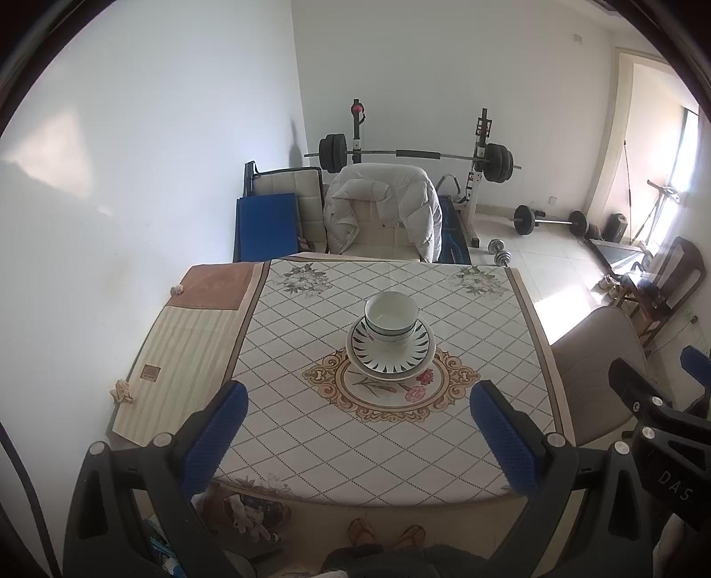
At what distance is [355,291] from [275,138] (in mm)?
1406

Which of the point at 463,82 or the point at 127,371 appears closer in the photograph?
the point at 127,371

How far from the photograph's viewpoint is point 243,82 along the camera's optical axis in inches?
39.10

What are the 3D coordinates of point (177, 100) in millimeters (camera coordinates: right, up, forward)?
(-656, 734, 618)

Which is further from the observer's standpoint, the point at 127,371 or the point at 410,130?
the point at 410,130

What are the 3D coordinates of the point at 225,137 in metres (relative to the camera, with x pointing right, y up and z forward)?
(-0.617, 0.771, 0.992)

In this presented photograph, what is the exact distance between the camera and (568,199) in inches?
85.01

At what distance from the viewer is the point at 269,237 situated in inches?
50.23

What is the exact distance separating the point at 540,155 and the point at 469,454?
8.945 feet

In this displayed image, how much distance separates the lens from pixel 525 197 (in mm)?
2277

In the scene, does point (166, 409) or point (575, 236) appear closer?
point (166, 409)

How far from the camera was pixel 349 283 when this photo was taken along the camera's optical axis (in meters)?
0.81

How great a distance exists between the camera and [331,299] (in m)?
0.77

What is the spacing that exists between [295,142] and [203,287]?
5.427 ft

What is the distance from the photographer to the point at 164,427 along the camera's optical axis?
19.85 inches

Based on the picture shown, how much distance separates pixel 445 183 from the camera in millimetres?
2221

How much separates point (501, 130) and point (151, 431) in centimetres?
293.4

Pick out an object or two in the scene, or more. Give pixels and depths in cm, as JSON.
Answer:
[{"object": "bowl", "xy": [391, 317], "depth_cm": 57.9}]
